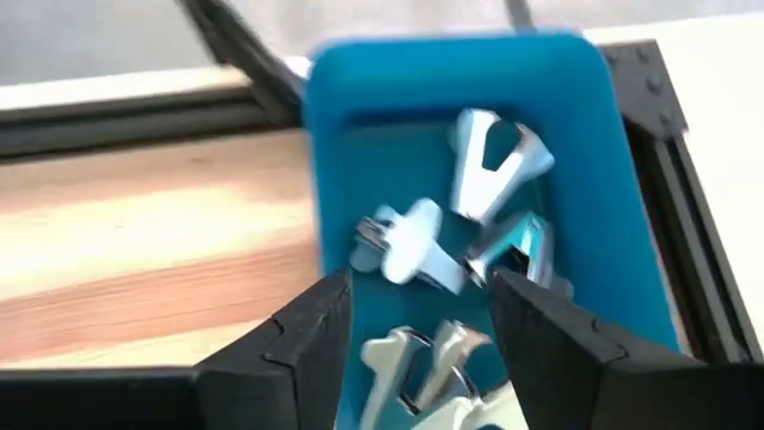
The fingertips would draw level with the blue tray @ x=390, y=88 after a forward move of 95 millimetres.
The sideways correction needed to align the end effector with the blue tray is 10 millimetres left.
